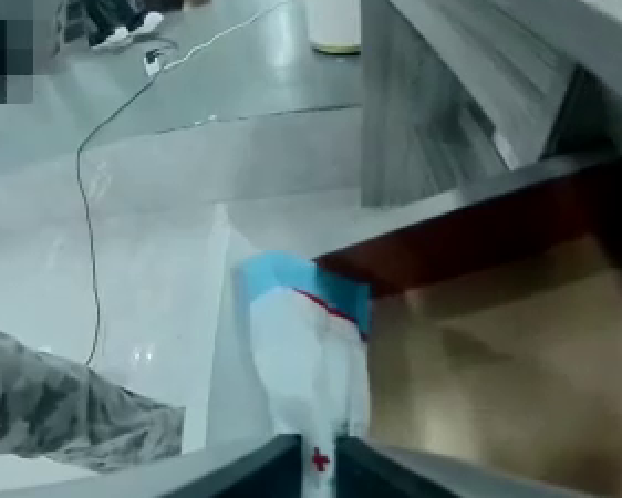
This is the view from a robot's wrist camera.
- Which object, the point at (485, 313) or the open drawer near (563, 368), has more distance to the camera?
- The point at (485, 313).
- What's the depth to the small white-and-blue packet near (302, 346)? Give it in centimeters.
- 11.4cm.
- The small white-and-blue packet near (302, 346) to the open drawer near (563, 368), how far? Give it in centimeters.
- 12.4cm.
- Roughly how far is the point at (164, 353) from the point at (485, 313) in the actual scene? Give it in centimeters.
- 84.9cm.
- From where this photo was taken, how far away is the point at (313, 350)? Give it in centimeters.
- 11.3cm.
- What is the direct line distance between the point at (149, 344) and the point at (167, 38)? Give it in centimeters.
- 136.4cm.
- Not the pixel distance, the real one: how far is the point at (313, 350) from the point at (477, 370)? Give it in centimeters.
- 8.8cm.
